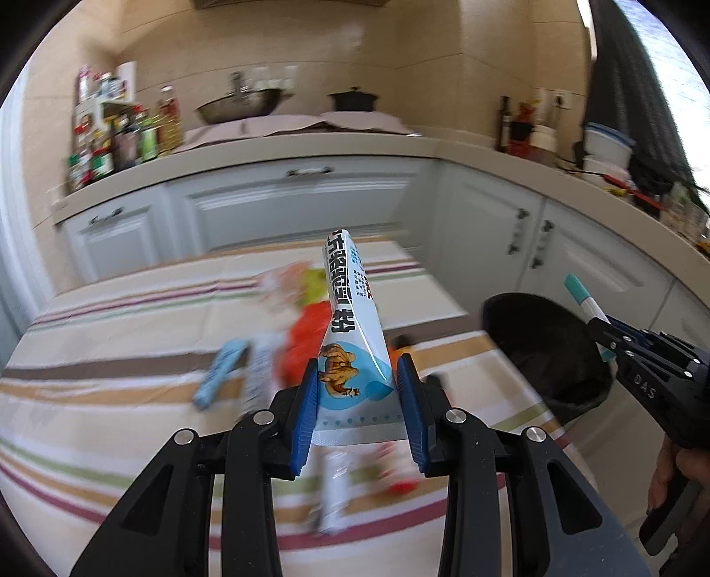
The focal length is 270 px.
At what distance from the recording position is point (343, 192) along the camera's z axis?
731 millimetres

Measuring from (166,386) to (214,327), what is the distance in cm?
9.1

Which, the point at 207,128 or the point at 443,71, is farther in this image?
the point at 443,71

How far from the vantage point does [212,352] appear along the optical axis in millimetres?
242

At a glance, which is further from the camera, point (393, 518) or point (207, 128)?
point (207, 128)

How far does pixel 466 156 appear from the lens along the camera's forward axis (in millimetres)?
634

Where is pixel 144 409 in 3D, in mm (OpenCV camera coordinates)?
(-194, 100, 175)

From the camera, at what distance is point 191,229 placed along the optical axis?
0.62 meters

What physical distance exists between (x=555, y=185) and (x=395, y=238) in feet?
1.81

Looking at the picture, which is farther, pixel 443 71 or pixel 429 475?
pixel 443 71

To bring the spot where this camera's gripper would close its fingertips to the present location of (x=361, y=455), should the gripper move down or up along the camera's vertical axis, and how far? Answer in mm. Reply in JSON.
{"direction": "down", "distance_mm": 77}

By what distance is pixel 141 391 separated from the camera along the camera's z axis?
7.45 inches

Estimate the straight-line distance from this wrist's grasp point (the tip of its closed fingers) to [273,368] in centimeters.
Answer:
10.4

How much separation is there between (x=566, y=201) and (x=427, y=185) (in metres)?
0.48

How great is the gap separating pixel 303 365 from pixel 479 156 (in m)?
0.68

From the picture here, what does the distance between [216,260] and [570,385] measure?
690mm

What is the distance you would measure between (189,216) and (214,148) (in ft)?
0.64

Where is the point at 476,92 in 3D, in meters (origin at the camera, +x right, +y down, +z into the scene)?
(0.423, -0.742, 0.703)

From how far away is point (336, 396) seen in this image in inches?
4.09

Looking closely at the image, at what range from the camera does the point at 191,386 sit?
205 mm

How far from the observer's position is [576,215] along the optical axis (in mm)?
402

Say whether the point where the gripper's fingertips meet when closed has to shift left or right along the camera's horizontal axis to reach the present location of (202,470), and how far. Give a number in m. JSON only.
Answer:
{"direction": "left", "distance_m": 0.047}

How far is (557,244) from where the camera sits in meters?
0.47

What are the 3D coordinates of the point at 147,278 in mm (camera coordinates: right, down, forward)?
(-352, -33, 354)

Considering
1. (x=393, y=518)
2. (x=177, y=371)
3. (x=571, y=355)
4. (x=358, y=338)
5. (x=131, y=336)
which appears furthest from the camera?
(x=571, y=355)

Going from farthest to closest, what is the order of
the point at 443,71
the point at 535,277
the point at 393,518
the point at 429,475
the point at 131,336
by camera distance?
the point at 443,71 > the point at 535,277 > the point at 131,336 > the point at 393,518 > the point at 429,475

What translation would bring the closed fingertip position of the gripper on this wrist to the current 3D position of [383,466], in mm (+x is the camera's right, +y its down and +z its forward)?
(16, 72, 18)
